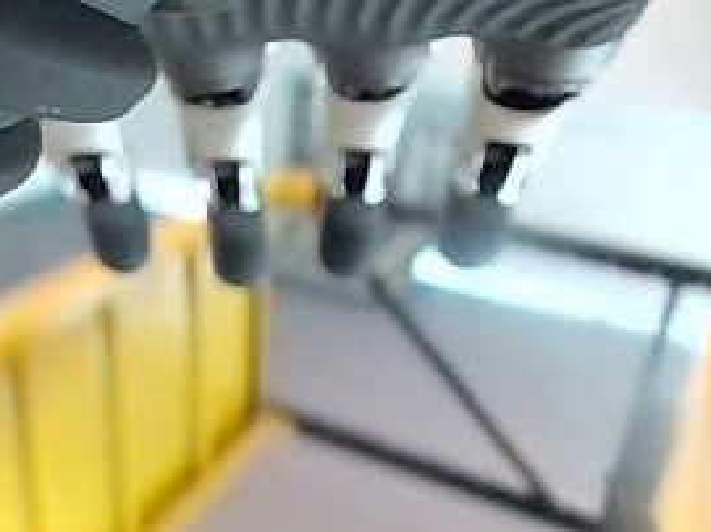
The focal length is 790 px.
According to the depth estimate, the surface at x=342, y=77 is 13 cm from the camera.
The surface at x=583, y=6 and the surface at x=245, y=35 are 4 cm apart.
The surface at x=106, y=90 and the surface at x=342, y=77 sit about 6 cm from each other.
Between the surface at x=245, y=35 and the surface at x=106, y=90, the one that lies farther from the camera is the surface at x=245, y=35.
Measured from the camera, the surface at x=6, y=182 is 10 cm away.
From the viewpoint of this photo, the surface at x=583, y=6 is 10 cm away.
